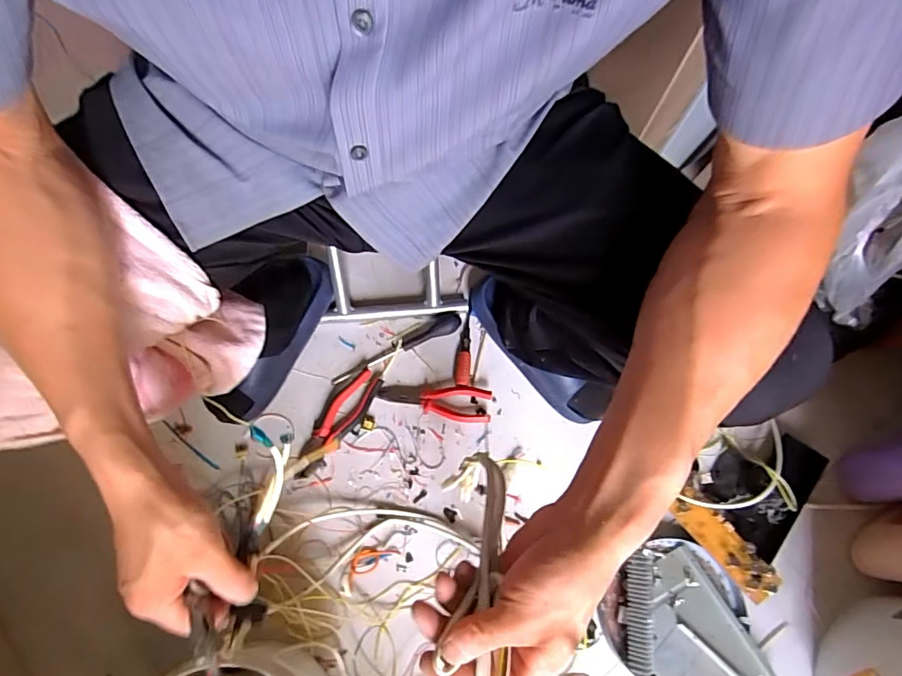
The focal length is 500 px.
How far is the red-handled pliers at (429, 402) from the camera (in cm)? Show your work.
Edge pixels: (379, 391), (492, 399)
Physical size across the view ≈ 17.3 cm
Apparent size = √((492 − 379)² + (399 − 391)²) = 113 px
Distance from the camera = focal length × physical size ÷ apparent size = 500 × 17.3 ÷ 113 = 76.5 cm
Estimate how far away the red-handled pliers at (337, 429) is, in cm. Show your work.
Edge pixels: (364, 367), (305, 475)
Physical size across the view ≈ 18.5 cm
Apparent size = √((364 − 305)² + (475 − 367)²) = 123 px
Distance from the camera = focal length × physical size ÷ apparent size = 500 × 18.5 ÷ 123 = 75.2 cm
